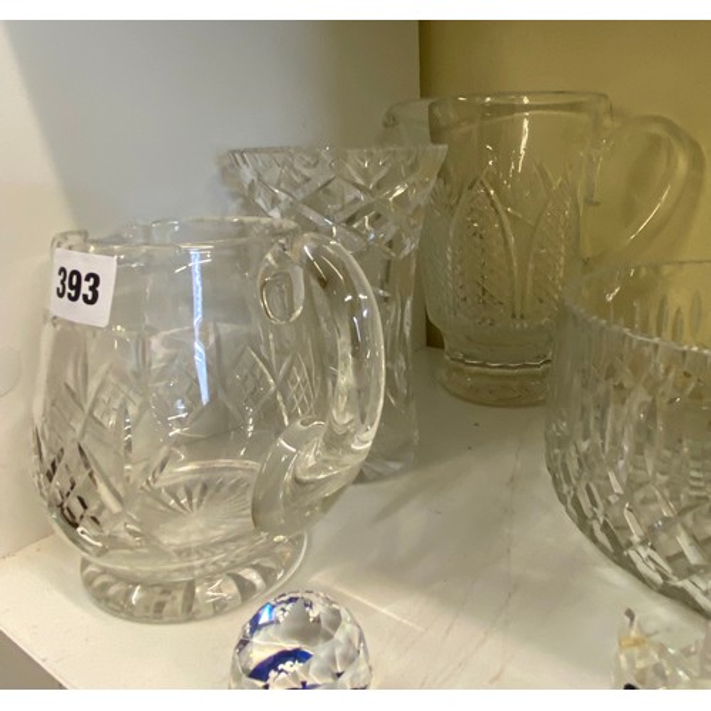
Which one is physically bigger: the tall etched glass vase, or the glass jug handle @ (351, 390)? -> The larger object between the tall etched glass vase and the glass jug handle @ (351, 390) turns out to be the tall etched glass vase.
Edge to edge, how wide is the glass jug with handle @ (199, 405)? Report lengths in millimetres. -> The real width of the glass jug with handle @ (199, 405) is roughly 142 millimeters.
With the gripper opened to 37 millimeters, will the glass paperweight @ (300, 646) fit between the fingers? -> no
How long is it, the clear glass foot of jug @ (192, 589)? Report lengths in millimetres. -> Measured end to end, the clear glass foot of jug @ (192, 589) is approximately 86 millimeters.
